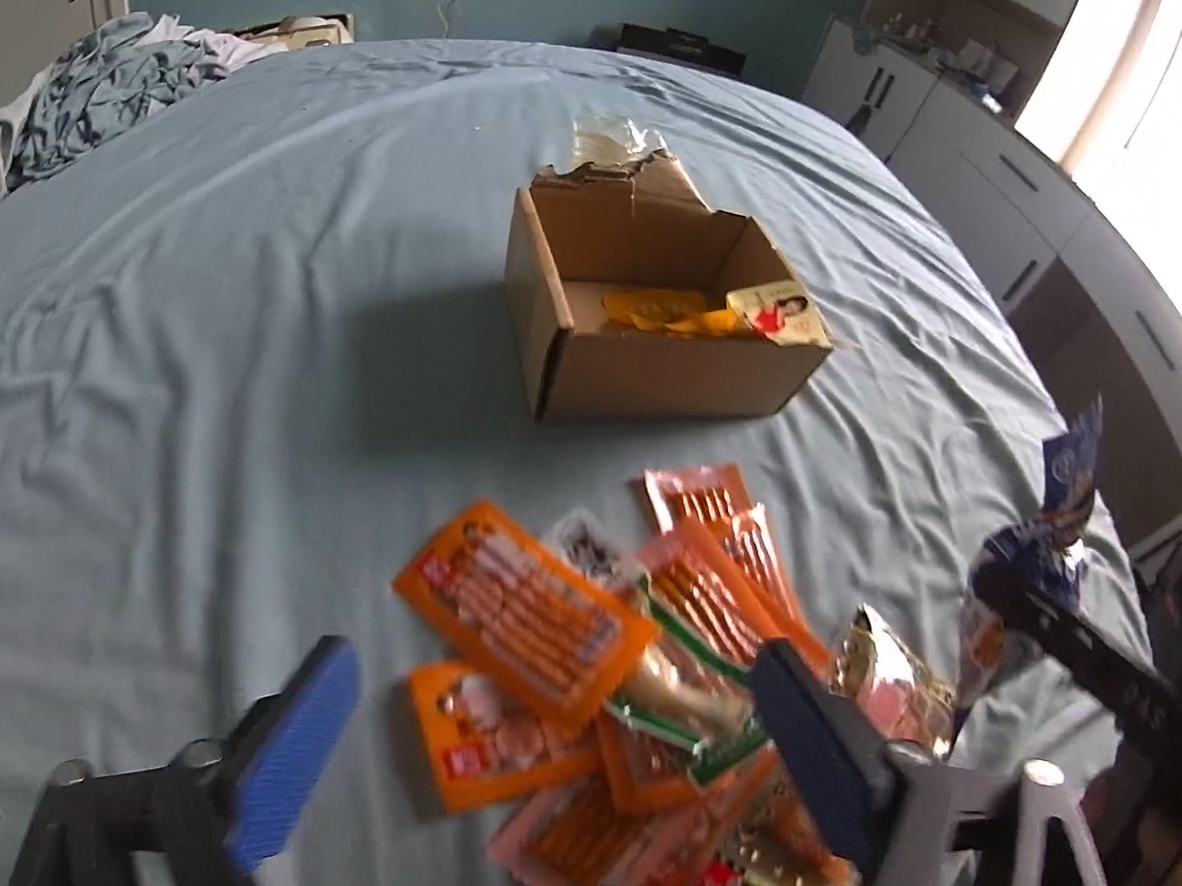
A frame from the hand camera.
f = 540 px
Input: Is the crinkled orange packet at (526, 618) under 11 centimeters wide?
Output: yes
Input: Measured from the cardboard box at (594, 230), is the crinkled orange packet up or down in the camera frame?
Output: down
